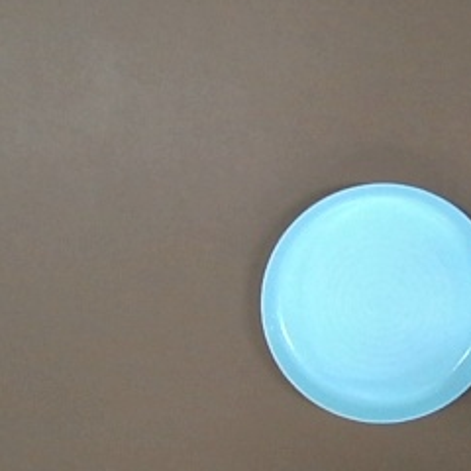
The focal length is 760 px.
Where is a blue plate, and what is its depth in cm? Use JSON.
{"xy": [381, 285], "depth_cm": 59.4}
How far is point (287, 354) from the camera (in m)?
0.597
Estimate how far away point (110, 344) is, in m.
0.613
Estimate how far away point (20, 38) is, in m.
0.590
